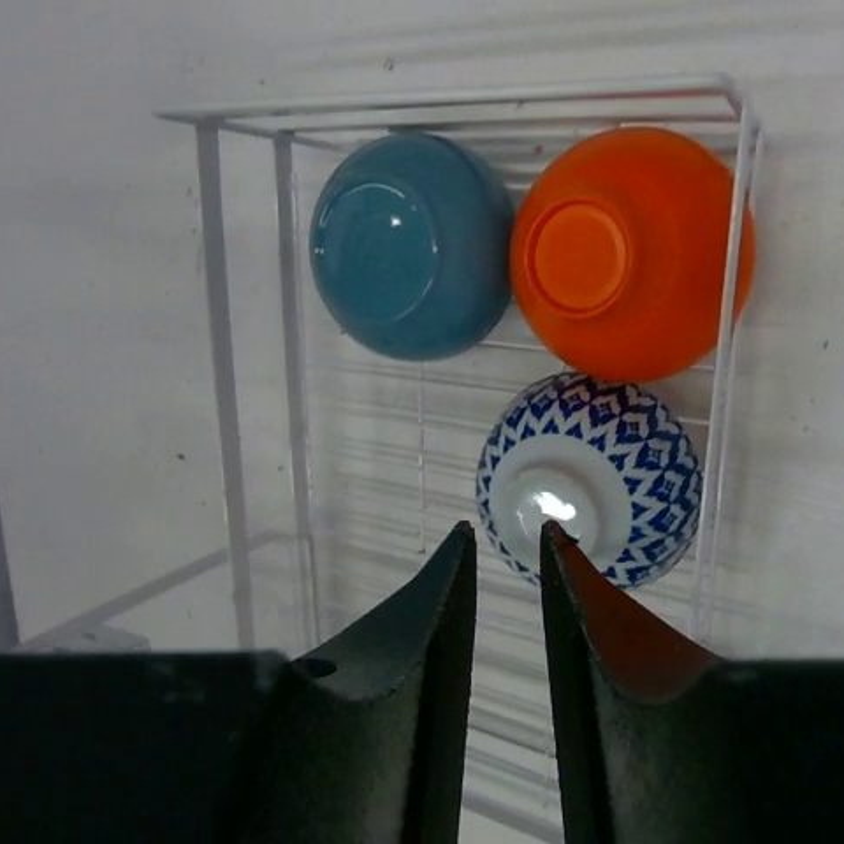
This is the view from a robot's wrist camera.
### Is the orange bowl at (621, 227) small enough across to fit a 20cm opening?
Yes.

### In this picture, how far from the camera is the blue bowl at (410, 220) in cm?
31.7cm.

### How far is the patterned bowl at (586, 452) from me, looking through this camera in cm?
30.4cm.

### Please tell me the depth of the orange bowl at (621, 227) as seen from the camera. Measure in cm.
26.0cm.

